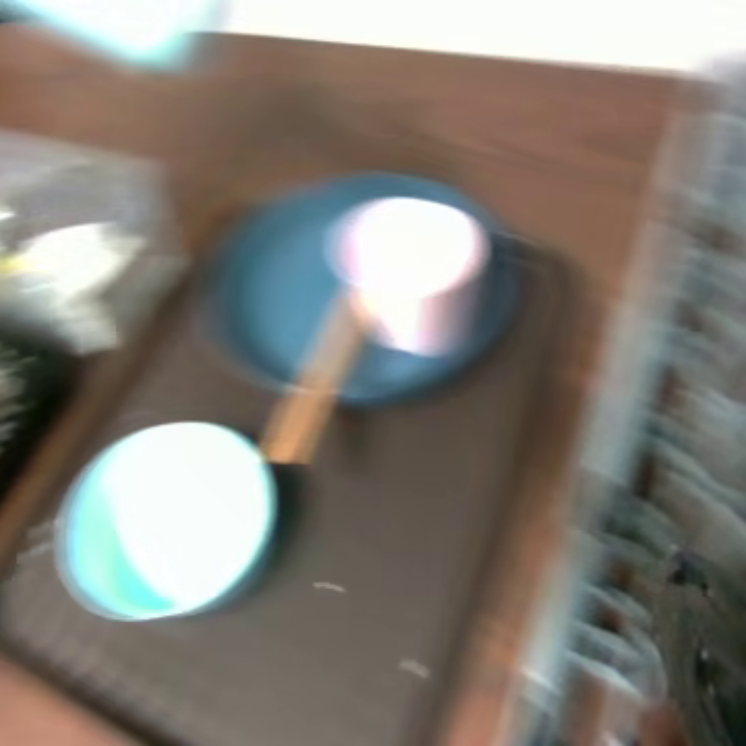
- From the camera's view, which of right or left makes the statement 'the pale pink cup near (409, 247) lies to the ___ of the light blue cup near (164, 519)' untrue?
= left
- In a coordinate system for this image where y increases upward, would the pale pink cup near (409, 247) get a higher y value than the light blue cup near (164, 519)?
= yes
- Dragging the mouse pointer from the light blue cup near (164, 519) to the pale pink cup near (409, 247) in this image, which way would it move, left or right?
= right
